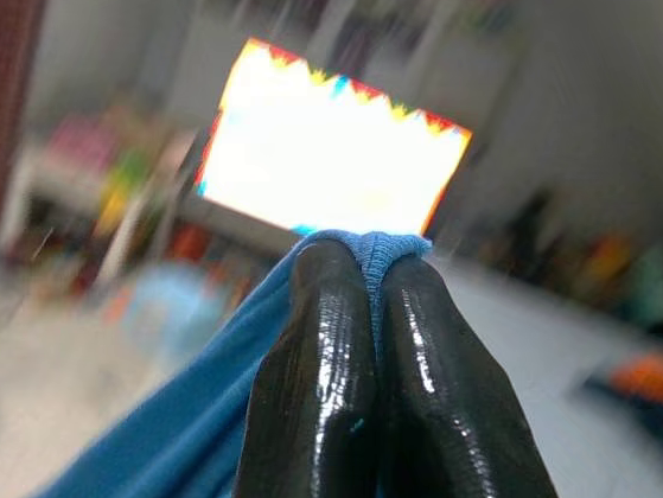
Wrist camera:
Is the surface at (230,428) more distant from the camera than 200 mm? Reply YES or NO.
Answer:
NO
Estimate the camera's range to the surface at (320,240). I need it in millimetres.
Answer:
93 mm or so.
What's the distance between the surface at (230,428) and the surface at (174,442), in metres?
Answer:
They're about 0.021 m apart.
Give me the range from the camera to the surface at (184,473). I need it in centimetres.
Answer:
10.4 cm, roughly.
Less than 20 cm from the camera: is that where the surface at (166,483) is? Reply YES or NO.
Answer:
YES
